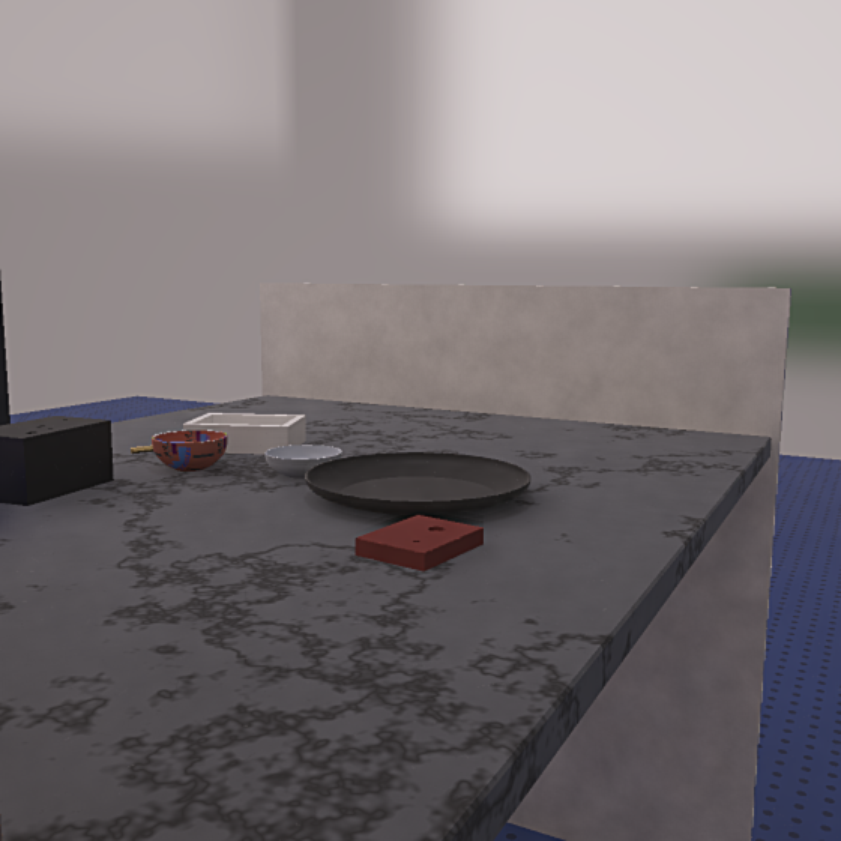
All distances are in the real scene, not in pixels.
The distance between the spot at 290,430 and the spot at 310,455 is 9.6 cm.
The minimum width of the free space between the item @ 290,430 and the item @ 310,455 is 7.4 cm.
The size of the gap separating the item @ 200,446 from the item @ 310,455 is 5.1 cm.
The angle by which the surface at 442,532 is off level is 3°.
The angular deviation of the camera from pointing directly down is 81°.
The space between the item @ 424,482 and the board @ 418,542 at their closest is 1.4 cm.
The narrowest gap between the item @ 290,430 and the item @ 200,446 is 5.2 cm.
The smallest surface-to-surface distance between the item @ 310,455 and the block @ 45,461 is 16.0 cm.
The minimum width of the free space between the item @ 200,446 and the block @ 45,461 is 5.0 cm.
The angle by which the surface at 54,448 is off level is 90°.
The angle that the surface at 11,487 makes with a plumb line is 0°.
